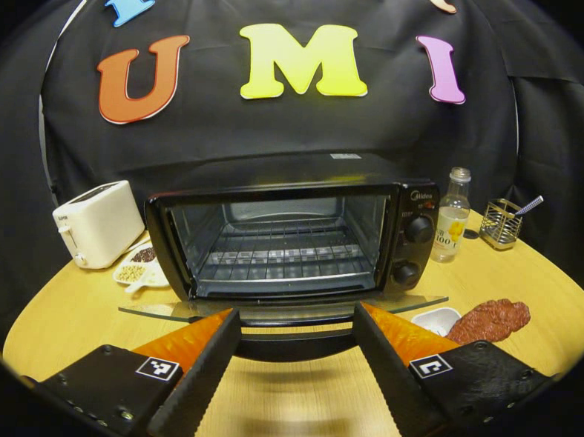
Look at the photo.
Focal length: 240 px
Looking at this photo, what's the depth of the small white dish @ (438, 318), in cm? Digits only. 21.2
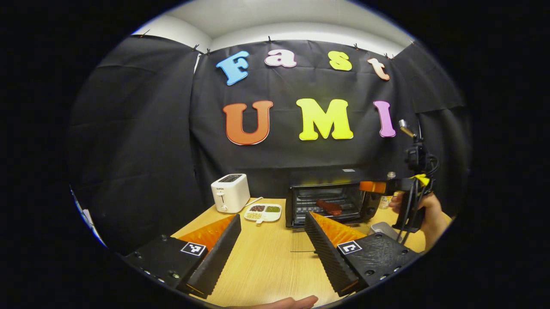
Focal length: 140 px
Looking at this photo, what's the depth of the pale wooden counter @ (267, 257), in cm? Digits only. 27.3
